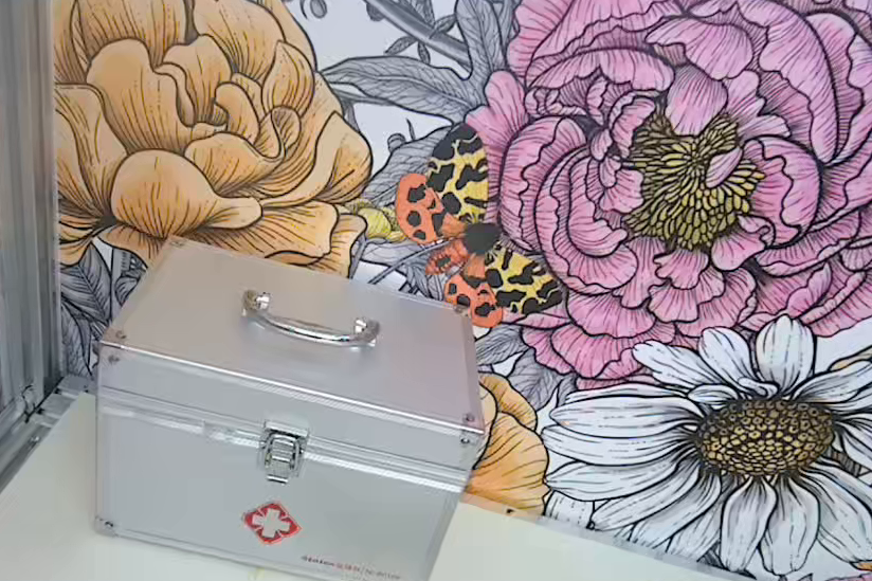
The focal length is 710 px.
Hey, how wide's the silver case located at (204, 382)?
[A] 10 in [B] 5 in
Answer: A
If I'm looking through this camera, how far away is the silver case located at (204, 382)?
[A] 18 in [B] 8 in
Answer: A
